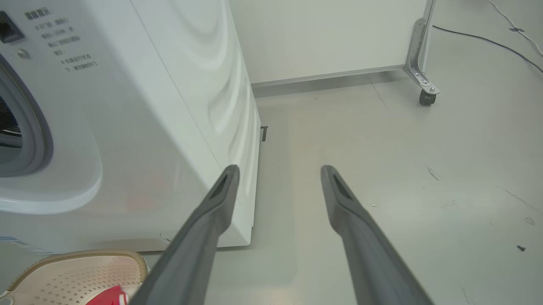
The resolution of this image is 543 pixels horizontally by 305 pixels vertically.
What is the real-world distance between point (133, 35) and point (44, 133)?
17.9 cm

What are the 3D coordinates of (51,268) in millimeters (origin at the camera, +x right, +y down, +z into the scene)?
(-417, 200, 382)

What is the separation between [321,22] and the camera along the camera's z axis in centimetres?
66.9

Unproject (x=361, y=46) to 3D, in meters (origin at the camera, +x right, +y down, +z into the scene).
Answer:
(0.326, -0.417, 0.717)

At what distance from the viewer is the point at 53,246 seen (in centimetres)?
47.0

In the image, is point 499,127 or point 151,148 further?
point 499,127

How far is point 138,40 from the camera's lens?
0.597 feet

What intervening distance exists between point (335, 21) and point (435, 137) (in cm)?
47.9

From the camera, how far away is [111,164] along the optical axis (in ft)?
0.811

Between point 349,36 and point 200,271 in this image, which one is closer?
point 200,271

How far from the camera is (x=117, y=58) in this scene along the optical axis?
0.161 m

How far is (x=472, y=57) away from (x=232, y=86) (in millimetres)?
1092

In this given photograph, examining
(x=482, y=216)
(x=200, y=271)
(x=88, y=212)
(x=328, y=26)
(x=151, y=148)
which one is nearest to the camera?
(x=200, y=271)

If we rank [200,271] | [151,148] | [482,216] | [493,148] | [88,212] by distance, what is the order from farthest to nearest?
[493,148] > [482,216] > [88,212] > [151,148] > [200,271]

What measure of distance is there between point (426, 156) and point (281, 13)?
23.96 inches

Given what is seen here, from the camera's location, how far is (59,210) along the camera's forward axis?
33.7cm

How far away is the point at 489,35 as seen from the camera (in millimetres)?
1068

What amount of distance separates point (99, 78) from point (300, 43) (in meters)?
0.697

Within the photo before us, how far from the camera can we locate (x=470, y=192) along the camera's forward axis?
463 millimetres

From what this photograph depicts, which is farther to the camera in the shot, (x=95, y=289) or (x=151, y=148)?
(x=95, y=289)

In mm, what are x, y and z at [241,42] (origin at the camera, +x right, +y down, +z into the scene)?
(-91, -427, 718)

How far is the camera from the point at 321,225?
0.483 metres

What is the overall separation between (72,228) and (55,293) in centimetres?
15.9
